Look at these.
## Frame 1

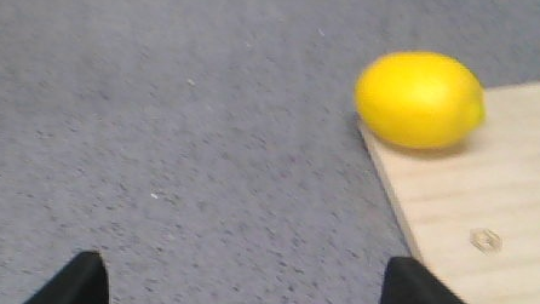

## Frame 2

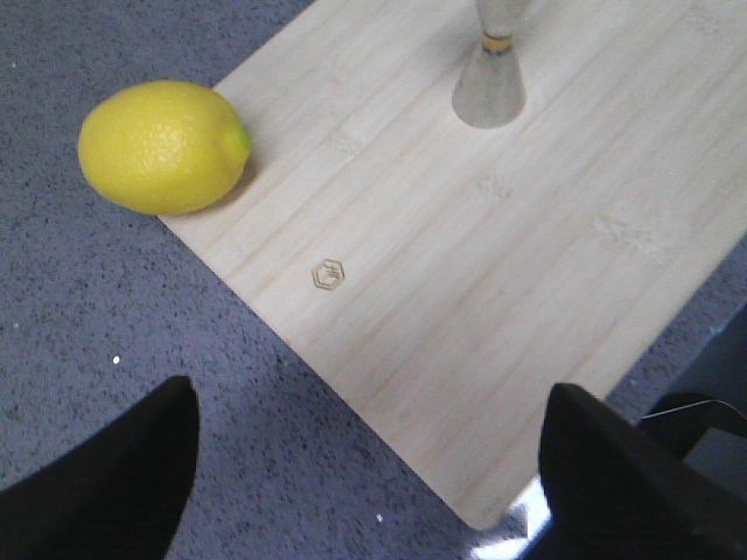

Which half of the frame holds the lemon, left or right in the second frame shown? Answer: left
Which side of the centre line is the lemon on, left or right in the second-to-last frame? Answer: right
